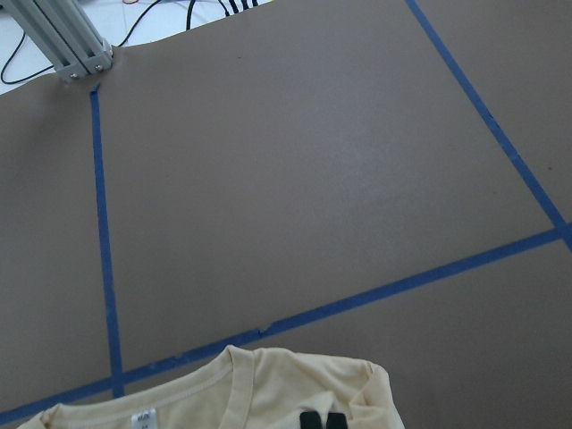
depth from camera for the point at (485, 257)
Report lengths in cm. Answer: around 34.5cm
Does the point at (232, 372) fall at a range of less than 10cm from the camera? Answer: no
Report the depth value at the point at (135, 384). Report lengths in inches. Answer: around 13.5in
